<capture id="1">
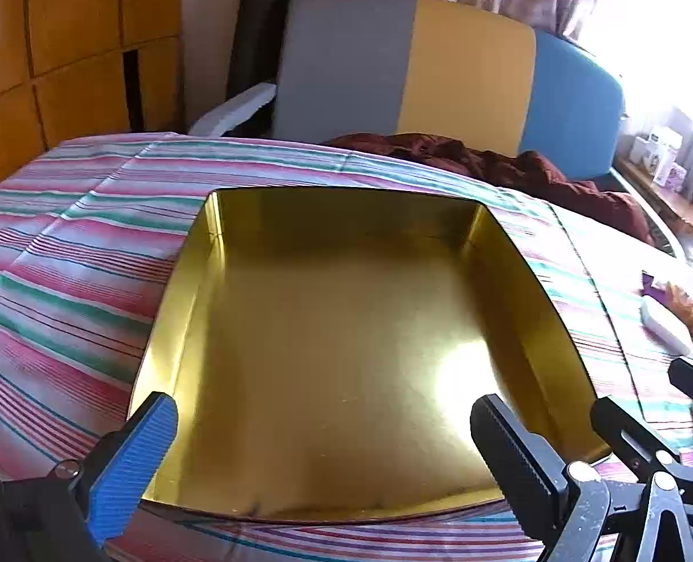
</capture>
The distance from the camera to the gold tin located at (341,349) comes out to 0.254 m.
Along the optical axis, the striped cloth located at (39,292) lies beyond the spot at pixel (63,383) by 0.058 m.
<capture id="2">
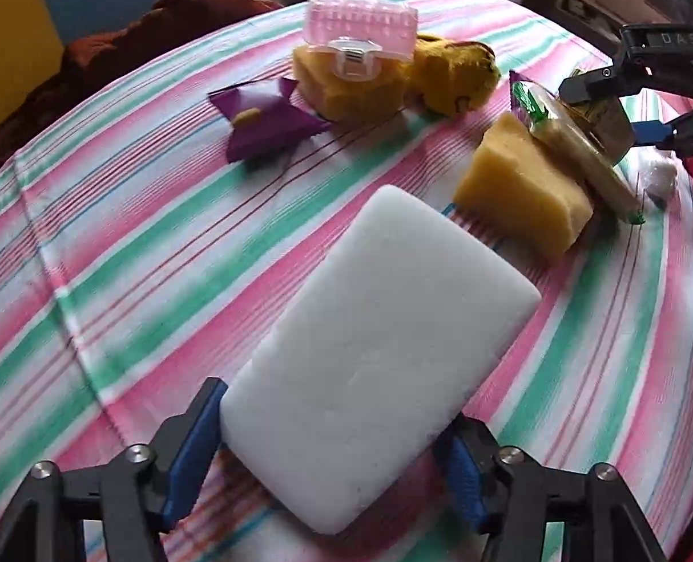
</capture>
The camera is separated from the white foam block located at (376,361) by 0.090 m.
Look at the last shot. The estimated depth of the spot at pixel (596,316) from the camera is 0.154 m.
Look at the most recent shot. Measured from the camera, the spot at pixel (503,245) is 0.170 m away.
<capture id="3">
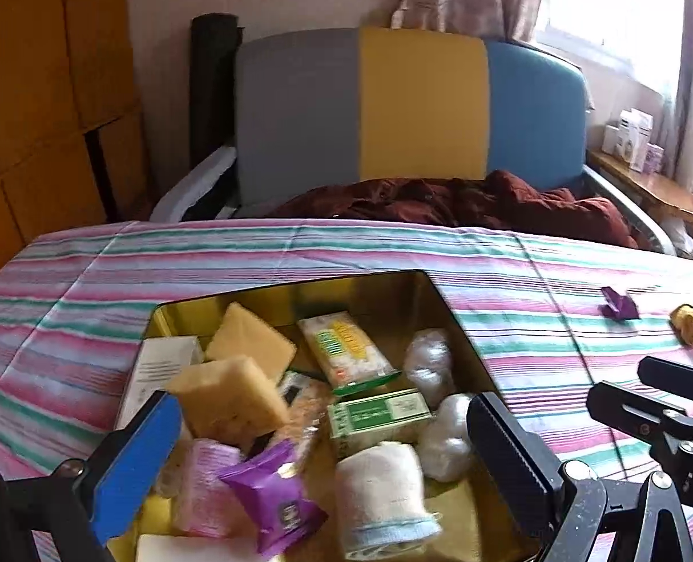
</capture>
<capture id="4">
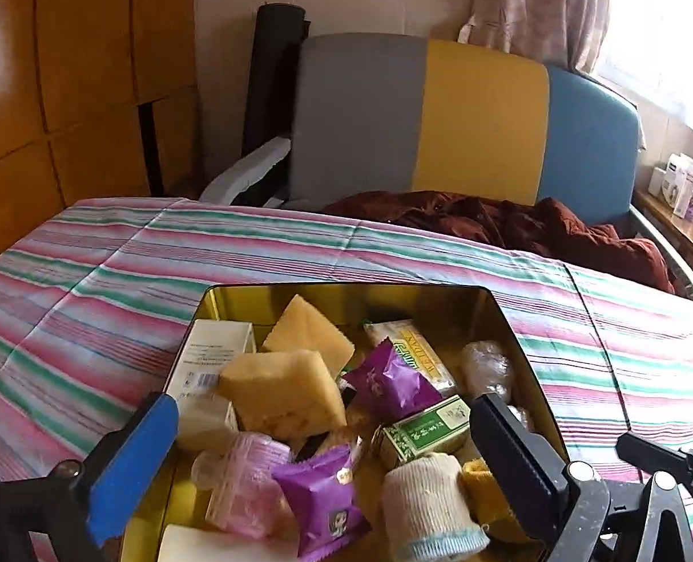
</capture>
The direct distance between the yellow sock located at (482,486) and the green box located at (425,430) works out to 0.062 m.
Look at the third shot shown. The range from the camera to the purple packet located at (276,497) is 0.173 m.
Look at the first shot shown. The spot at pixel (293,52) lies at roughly 0.893 m from the camera.
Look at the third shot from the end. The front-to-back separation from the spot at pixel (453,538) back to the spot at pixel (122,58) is 0.204 m.
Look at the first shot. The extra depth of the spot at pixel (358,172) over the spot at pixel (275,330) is 0.221 m.
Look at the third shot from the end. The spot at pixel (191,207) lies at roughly 0.169 m from the camera.
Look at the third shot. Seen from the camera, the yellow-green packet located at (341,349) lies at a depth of 0.295 m.
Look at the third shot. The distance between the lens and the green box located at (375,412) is 0.244 m.
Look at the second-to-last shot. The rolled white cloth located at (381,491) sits 0.177 m from the camera.
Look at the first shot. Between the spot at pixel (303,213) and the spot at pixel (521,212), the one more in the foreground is the spot at pixel (303,213).
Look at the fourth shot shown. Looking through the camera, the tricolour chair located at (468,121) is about 0.894 m away.
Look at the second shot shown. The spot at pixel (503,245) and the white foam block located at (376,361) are 0.116 m apart.
